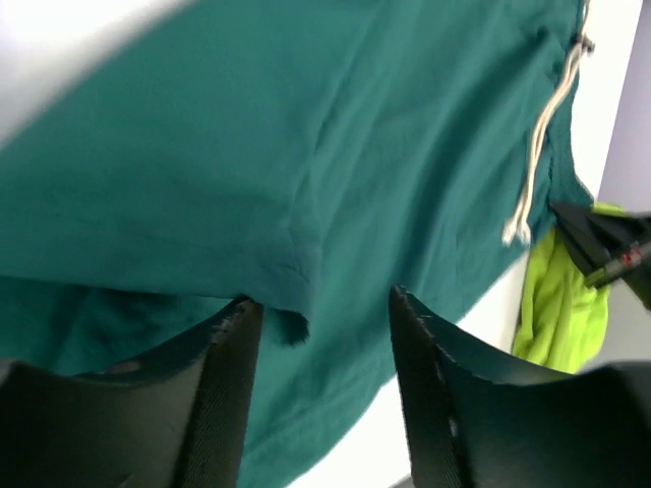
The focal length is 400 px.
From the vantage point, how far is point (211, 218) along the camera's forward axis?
152 millimetres

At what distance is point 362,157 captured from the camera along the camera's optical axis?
22.1cm

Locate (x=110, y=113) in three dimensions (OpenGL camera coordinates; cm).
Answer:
(-6.9, 4.2, -12.4)

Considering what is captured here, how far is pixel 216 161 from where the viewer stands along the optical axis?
14.9 cm

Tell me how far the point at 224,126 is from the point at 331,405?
0.17m

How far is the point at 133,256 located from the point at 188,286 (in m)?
0.02

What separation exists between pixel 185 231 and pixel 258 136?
48 millimetres

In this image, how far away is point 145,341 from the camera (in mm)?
148

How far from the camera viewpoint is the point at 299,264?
0.590 ft

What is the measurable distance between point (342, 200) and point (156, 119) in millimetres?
107

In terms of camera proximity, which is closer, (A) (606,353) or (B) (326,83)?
(B) (326,83)

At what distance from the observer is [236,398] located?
0.11 meters

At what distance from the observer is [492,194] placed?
13.05 inches

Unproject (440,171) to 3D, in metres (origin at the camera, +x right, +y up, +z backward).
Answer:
(0.076, 0.050, -0.267)

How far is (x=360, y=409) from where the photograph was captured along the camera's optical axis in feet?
0.84

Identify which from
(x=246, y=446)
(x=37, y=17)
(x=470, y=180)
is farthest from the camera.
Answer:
(x=470, y=180)

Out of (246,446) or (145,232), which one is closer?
(145,232)

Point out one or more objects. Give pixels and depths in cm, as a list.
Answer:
- cream drawstring (544, 122): 35.1 cm
- white table (598, 100): 55.8 cm
